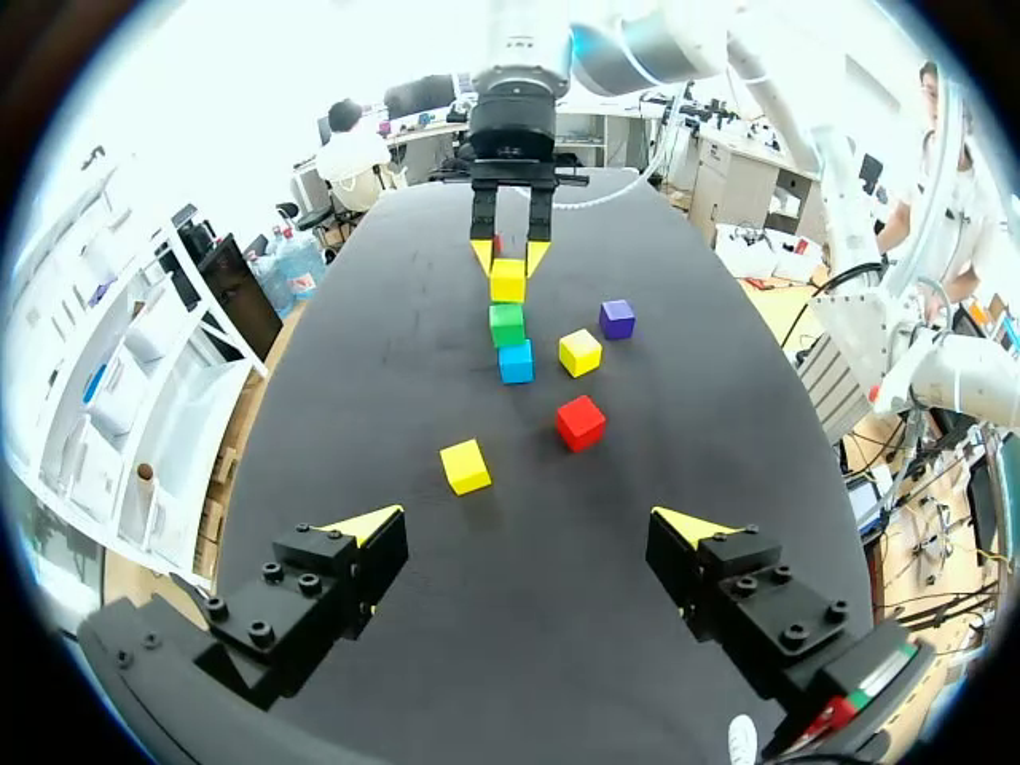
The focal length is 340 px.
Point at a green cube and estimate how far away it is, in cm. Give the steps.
Location: (504, 314)
Edges: (505, 303), (508, 344)
Apparent size = √((508 − 505)² + (344 − 303)²) = 41 px
True size ≈ 4.0 cm
Distance from the camera = focal length × true size / apparent size = 340 × 4.0 / 41 = 33.2 cm
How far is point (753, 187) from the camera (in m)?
1.401
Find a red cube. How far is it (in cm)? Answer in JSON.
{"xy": [579, 418], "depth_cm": 27.0}
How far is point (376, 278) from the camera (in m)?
0.473
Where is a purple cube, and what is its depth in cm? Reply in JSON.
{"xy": [614, 317], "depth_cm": 33.9}
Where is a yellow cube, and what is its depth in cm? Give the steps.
Location: (462, 458)
Edges: (457, 445), (473, 490)
Apparent size = √((473 − 457)² + (490 − 445)²) = 48 px
True size ≈ 3.8 cm
Distance from the camera = focal length × true size / apparent size = 340 × 3.8 / 48 = 26.9 cm
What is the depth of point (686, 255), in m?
0.465
